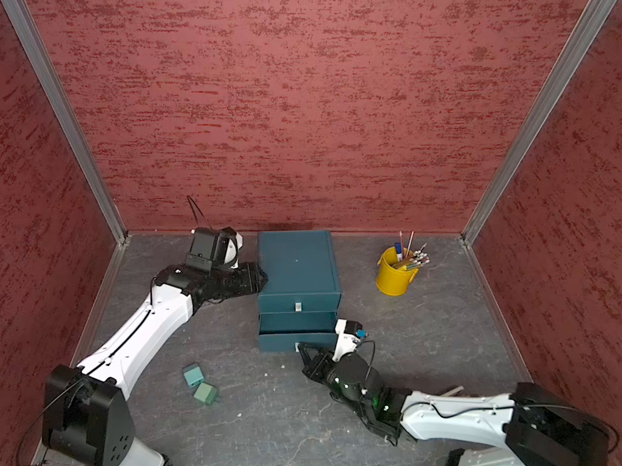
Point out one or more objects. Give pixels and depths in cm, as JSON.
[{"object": "upper teal drawer", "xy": [278, 302], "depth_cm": 82.8}, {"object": "pens in cup", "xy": [412, 258], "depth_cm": 94.9}]
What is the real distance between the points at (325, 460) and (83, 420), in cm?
53.9
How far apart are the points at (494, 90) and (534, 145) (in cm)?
19.6
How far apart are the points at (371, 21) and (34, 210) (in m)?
0.853
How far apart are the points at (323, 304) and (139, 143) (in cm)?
67.3
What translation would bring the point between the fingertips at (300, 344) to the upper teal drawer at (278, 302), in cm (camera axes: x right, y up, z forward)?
-5.0, 9.4, 0.2
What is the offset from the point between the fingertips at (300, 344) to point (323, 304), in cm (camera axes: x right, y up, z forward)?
5.4, 8.9, 1.2
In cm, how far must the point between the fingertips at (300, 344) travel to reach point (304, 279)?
14.7
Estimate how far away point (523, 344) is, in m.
1.009
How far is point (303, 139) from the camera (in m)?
0.995
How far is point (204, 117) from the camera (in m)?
0.948
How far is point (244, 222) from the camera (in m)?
1.245
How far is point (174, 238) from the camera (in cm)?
121.9
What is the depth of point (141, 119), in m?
0.954
